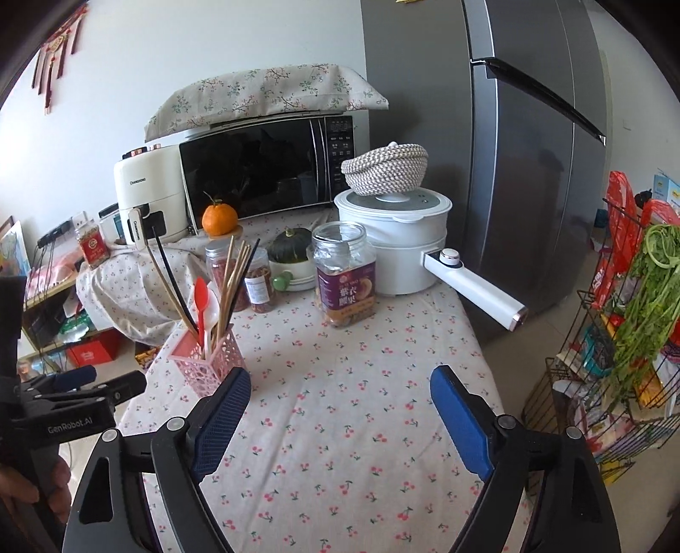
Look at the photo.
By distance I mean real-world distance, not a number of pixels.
Between the spot at <542, 218> and the spot at <270, 451>, the distance is 815 millimeters.
From the viewpoint of this photo, the spot at <494, 129> is 371 millimeters away.
When the spot at <542, 218> and the spot at <327, 452> are compared by camera distance, the farther is the spot at <542, 218>.
The depth of the spot at <270, 451> is 279 millimeters.
